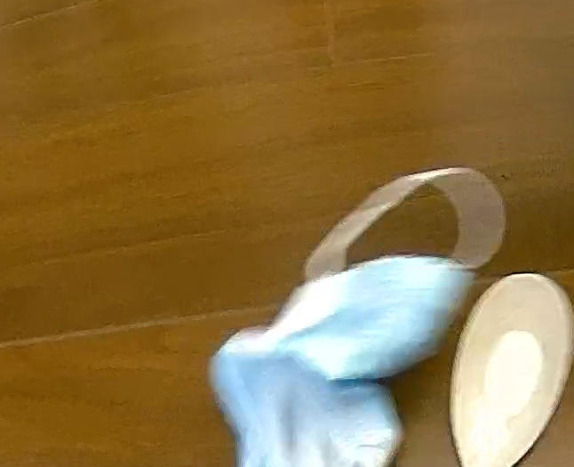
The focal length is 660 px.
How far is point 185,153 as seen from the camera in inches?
11.76

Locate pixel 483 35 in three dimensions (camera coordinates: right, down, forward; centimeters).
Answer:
(9.8, -10.4, 31.9)

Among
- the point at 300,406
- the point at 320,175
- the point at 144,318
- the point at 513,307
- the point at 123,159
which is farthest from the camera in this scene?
the point at 123,159

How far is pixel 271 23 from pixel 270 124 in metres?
0.09

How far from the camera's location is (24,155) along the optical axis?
328 mm

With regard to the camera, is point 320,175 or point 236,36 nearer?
point 320,175

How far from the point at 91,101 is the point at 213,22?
8.5cm

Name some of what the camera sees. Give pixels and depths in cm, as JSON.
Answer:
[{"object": "floor", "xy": [6, 270], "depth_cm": 27.5}]

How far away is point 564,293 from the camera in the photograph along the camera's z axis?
0.21m

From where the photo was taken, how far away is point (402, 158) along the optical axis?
0.27m

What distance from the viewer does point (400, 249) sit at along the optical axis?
240 millimetres

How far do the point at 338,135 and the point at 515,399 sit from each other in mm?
144

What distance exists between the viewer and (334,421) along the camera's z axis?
0.563 feet

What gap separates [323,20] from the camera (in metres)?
0.35

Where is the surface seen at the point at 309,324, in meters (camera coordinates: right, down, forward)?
(0.006, 0.025, 0.179)

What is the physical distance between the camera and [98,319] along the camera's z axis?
247mm

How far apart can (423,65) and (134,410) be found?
0.21m

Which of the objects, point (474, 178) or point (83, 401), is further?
point (474, 178)
